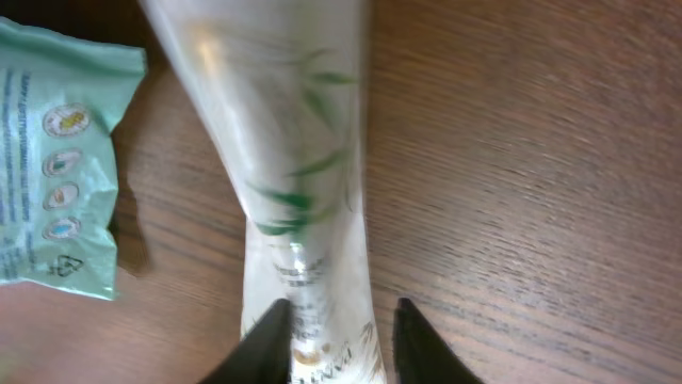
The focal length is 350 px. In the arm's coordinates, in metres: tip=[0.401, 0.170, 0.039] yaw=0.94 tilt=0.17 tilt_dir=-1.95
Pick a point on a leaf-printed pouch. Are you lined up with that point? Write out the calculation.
Leaf-printed pouch: at (266, 53)
Spot straight below the gripper: (354, 241)
Gap right in the image ≈ -0.025 m
Gap up in the image ≈ 0.065 m
Image right, in the arm's axes = (cos(yaw), sin(yaw)) = (cos(0.94), sin(0.94)) = (0.590, 0.808)
Image up, in the arm's axes = (-sin(yaw), cos(yaw)) = (-0.808, 0.590)
Move = gap right * image right + gap up * image up = -0.025 * (0.590, 0.808) + 0.065 * (-0.808, 0.590) = (-0.067, 0.018) m
Goal = tip + move = (0.401, 0.170) + (-0.067, 0.018) = (0.334, 0.188) m
Length of the move = sqrt((-0.067)^2 + 0.018^2) = 0.069 m
Lined up (within 0.02 m)? 0.069 >= 0.02, so no
